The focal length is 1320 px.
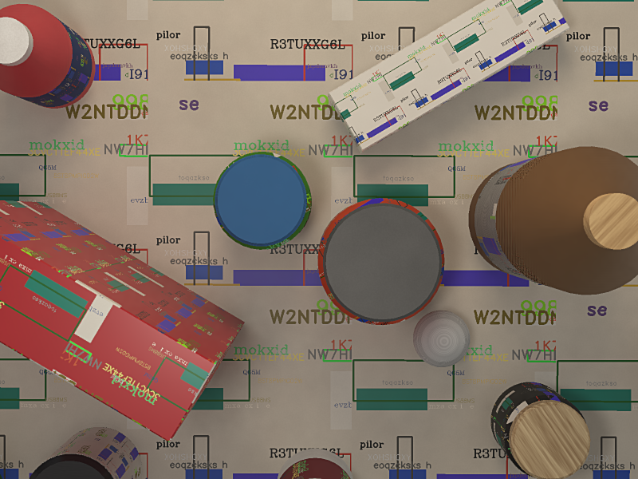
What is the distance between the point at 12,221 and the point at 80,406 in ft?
0.807

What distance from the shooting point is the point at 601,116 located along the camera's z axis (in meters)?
1.010

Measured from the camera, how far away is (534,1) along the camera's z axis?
971 mm

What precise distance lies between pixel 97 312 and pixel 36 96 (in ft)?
0.804

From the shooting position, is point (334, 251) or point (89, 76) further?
point (89, 76)

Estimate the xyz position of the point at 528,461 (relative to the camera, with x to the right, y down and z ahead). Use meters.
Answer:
(0.145, 0.154, 0.915)

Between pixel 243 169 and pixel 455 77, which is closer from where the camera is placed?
pixel 243 169

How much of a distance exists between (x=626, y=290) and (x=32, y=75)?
0.472 metres

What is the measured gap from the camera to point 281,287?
1012 mm

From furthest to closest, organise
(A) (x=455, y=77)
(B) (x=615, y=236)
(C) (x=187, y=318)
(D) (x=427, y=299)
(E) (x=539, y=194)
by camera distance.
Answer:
(A) (x=455, y=77), (D) (x=427, y=299), (C) (x=187, y=318), (E) (x=539, y=194), (B) (x=615, y=236)

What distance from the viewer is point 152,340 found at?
2.393 ft

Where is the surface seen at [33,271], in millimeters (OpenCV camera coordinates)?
(-158, 18, 729)

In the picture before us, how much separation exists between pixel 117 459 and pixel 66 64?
280 millimetres

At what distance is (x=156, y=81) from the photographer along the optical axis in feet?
3.311

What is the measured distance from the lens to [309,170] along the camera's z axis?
3.315 ft

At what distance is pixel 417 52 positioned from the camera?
38.25 inches

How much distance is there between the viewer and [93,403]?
3.326 ft
